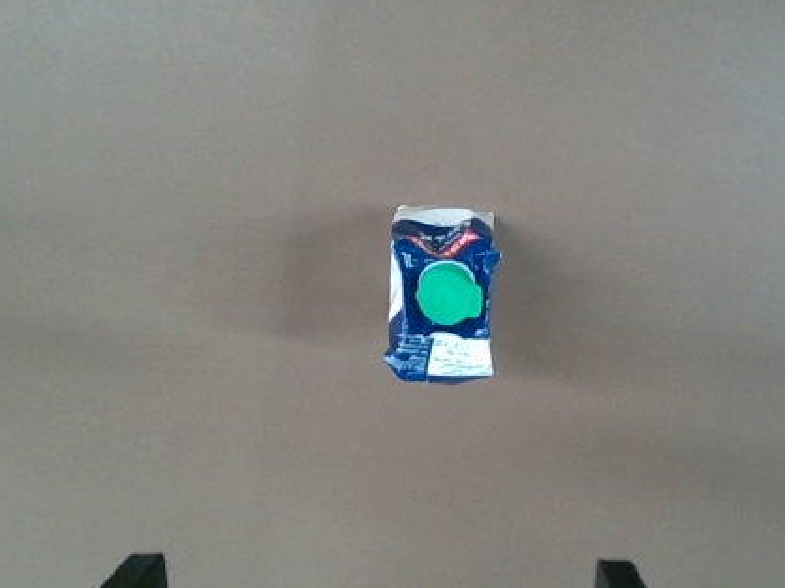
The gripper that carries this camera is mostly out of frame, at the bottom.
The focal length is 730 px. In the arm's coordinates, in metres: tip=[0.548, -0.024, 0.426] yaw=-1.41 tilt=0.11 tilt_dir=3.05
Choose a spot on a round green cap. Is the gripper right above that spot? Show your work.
Round green cap: at (446, 292)
Spot straight below the gripper: (424, 326)
Error right in the image ≈ 0.012 m
Error up in the image ≈ 0.019 m
Image right, in the arm's axes = (cos(yaw), sin(yaw)) = (cos(-1.41), sin(-1.41)) = (0.160, -0.987)
Image up, in the arm's axes = (-sin(yaw), cos(yaw)) = (0.987, 0.160)
Move = error right · image right + error up · image up = 0.012 · (0.160, -0.987) + 0.019 · (0.987, 0.160) = (0.021, -0.009) m
New position = tip + move = (0.548, -0.024) + (0.021, -0.009) = (0.569, -0.033) m
Length of the move = √(0.021² + (-0.009)²) = 0.023 m
Lined up (within 0.02 m)? 0.023 ≥ 0.02, so no
